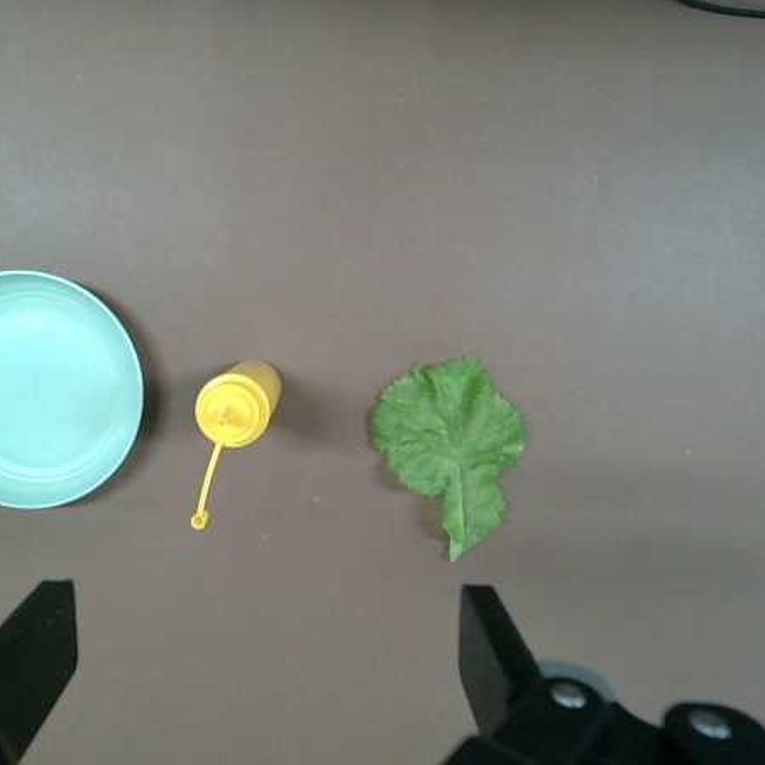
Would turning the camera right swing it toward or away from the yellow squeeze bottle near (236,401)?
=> away from
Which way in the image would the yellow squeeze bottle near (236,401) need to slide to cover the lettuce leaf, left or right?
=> right
